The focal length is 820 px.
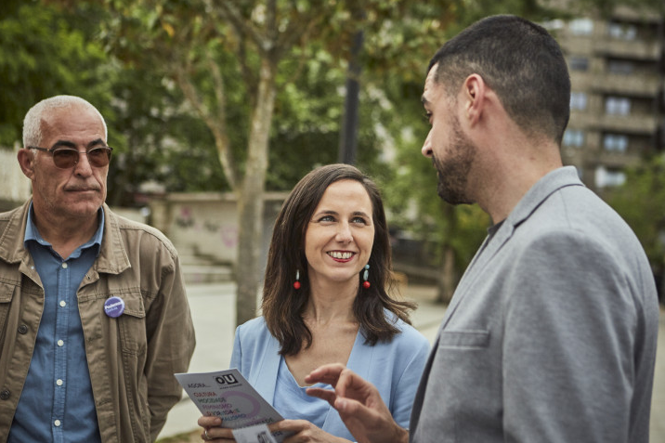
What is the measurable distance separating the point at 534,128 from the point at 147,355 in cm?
202

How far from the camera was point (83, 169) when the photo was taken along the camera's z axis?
310 centimetres

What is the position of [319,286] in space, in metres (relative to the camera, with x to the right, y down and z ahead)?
(-0.05, 0.26, 3.30)

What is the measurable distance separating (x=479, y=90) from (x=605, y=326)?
2.12 feet

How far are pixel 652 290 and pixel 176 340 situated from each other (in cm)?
211

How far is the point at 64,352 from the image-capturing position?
3003 millimetres

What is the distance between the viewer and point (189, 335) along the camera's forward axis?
3502 millimetres

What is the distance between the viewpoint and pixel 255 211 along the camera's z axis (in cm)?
866

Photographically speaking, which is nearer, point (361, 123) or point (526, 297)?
point (526, 297)

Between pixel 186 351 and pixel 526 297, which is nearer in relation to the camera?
pixel 526 297

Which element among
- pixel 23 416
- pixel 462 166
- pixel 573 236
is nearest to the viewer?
pixel 573 236

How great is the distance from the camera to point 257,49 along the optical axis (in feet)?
29.0

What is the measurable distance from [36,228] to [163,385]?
820mm

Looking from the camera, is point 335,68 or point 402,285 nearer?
point 335,68

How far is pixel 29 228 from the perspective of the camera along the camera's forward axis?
10.2 feet

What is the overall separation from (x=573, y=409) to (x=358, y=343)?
5.06 ft

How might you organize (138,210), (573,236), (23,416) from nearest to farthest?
(573,236), (23,416), (138,210)

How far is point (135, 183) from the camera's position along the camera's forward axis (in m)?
34.4

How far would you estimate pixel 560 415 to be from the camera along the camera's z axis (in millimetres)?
1588

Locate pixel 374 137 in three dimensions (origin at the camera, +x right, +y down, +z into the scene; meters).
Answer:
(1.68, -3.33, 32.77)

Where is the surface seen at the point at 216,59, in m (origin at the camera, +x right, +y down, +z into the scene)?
(-3.86, -5.40, 27.47)

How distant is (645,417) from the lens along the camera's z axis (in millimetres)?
1822

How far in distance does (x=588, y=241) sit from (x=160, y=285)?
6.92 ft
